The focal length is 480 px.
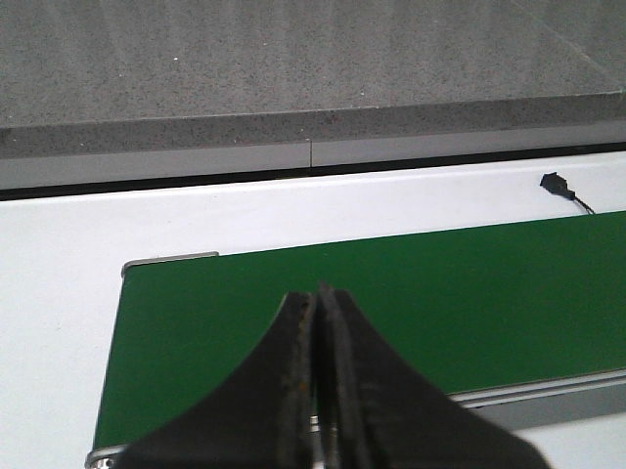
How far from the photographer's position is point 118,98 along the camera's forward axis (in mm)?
554

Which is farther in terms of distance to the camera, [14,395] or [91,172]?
[91,172]

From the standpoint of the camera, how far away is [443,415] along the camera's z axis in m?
0.065

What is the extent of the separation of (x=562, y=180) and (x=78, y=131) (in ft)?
1.831

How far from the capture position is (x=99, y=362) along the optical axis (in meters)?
0.411

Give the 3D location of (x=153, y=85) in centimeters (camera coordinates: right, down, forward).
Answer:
(-19.3, -15.3, 57.9)

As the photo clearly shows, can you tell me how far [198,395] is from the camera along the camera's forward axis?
1.085 feet

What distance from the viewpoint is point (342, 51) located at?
2.152 feet

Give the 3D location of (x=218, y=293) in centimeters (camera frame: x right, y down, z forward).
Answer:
(-7.6, 6.4, 38.2)

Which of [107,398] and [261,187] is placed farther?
[261,187]

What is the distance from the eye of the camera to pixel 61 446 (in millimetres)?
360

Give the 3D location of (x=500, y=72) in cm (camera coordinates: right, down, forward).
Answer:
(23.4, -17.6, 60.7)

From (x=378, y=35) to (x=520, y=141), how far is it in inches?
9.86

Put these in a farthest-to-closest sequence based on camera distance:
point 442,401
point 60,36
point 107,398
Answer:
point 60,36 → point 107,398 → point 442,401

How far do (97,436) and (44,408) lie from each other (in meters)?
0.114

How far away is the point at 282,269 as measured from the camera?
401mm

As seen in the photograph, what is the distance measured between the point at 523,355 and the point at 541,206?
10.77 inches

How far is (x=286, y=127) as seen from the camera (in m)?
0.551

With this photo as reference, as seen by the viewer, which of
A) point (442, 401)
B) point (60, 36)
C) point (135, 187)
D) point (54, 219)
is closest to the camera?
point (442, 401)

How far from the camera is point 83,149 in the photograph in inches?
21.27

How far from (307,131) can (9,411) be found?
1.267ft
